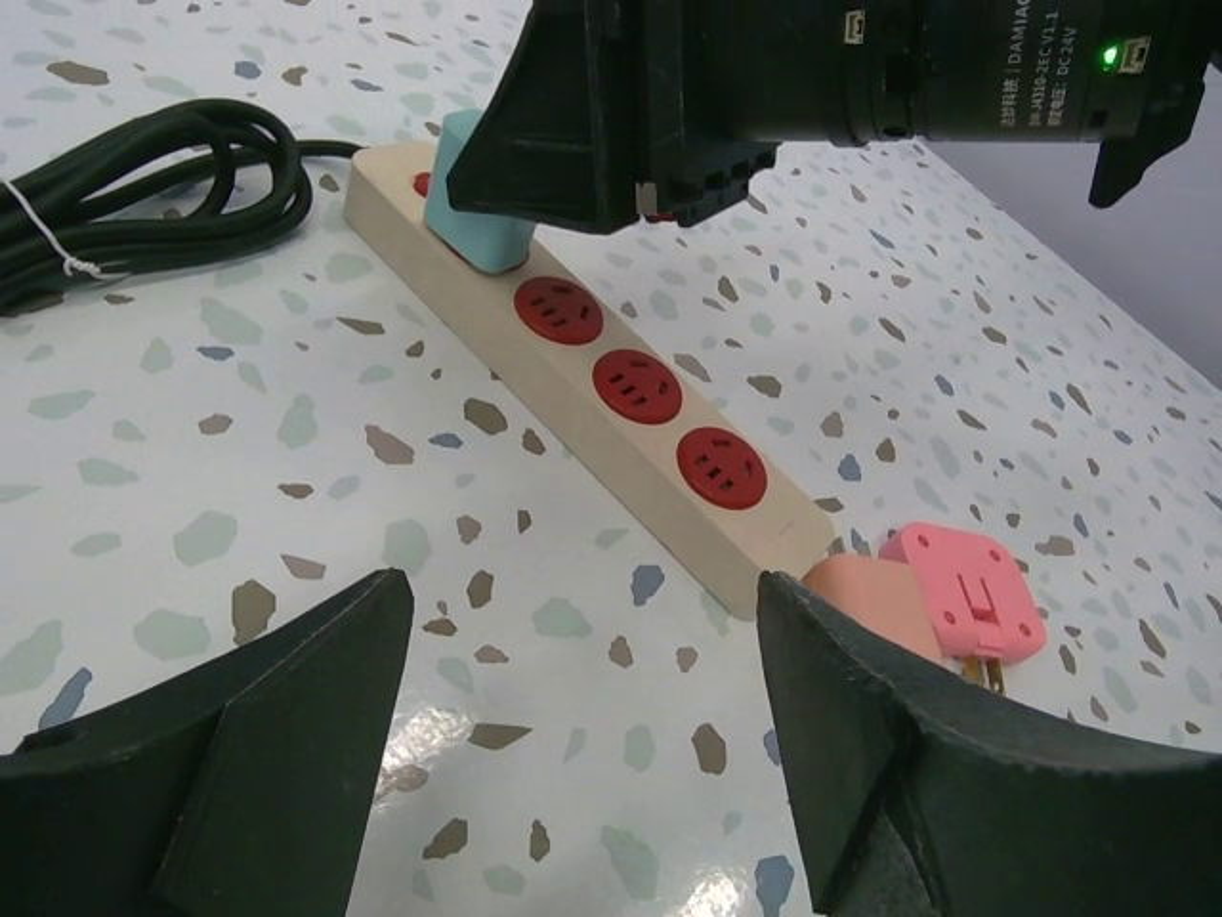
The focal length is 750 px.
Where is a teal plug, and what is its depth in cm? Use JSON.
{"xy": [493, 243], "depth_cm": 27.8}
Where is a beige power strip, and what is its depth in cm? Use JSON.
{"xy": [778, 533], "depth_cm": 27.0}
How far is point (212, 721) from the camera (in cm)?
7.7
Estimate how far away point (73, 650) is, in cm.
19.0
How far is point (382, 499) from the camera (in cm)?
25.1
